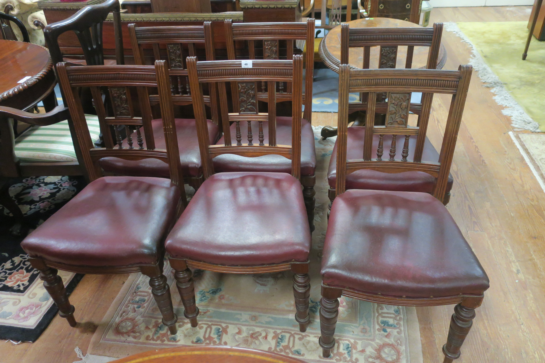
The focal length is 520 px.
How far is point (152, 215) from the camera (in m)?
1.884
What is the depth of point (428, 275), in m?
1.639
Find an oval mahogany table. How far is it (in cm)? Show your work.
Pixel: (357, 53)
Edges: (320, 44), (446, 50)
Size in pixels = √((446 - 320)² + (50 - 44)²) = 126 px
True size ≈ 61.5 cm
Distance from the camera = focal length × true size / size in pixels = 520 × 61.5 / 126 = 253.8 cm
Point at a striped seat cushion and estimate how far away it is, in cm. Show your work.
Pixel: (52, 141)
Edges: (15, 152), (99, 128)
Size in pixels = √((99 - 15)² + (152 - 128)²) = 87 px
True size ≈ 38.8 cm
Distance from the camera = focal length × true size / size in pixels = 520 × 38.8 / 87 = 231.9 cm
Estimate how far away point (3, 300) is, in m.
2.174
